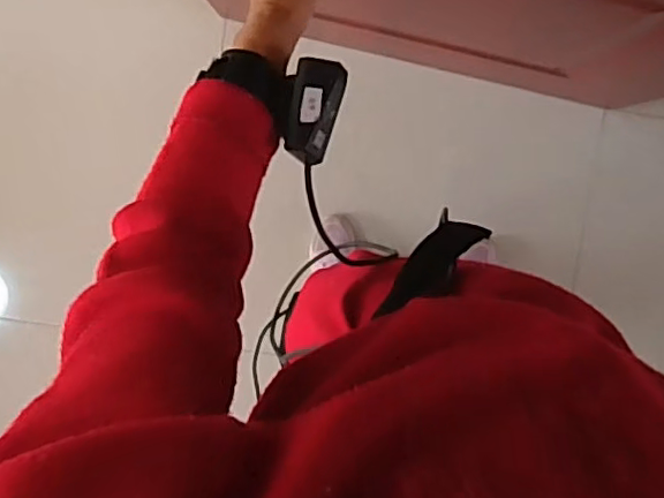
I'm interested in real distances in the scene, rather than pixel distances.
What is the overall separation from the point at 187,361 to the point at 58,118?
1.576m

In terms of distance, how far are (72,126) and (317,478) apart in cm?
166.8

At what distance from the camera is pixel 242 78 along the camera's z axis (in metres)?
0.465

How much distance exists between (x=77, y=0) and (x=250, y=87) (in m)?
1.361

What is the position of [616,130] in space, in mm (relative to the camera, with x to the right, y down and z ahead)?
(581, -242, 1354)

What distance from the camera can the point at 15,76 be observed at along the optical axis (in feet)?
5.348

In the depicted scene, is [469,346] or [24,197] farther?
[24,197]

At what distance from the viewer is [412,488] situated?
247 mm

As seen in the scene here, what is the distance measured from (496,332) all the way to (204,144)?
212mm

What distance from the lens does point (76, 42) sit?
1.661 m

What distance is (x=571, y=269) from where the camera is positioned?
1390 mm

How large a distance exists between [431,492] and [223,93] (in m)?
0.293

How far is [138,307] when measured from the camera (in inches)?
12.44

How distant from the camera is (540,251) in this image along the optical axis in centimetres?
141.5

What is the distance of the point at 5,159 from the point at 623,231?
1.440 m

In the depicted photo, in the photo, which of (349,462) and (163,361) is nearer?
(349,462)

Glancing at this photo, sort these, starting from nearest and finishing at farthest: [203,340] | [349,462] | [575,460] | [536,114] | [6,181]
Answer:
[349,462] < [575,460] < [203,340] < [536,114] < [6,181]

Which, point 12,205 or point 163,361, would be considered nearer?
point 163,361

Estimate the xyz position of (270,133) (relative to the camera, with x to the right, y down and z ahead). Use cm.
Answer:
(-4.1, -7.9, 46.5)

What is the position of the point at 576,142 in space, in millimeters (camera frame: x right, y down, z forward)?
(502, -219, 1361)

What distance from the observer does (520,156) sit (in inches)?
55.09

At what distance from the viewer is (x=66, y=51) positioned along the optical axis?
65.29 inches

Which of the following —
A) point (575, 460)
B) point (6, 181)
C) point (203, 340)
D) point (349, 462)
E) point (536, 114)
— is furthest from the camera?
point (6, 181)
